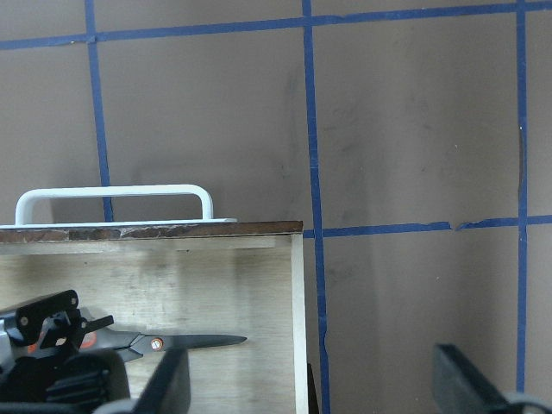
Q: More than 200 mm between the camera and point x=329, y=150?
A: yes
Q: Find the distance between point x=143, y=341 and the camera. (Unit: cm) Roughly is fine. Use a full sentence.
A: Point x=143, y=341 has a depth from the camera of 36 cm.
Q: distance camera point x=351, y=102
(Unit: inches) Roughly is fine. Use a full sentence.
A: In camera coordinates, point x=351, y=102 has a depth of 18 in.
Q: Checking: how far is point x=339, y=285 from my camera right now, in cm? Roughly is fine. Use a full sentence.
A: Seen from the camera, point x=339, y=285 lies at a depth of 48 cm.
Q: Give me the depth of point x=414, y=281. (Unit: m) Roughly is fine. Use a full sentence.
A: The camera sees point x=414, y=281 at a depth of 0.48 m.
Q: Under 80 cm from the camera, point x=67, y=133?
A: yes
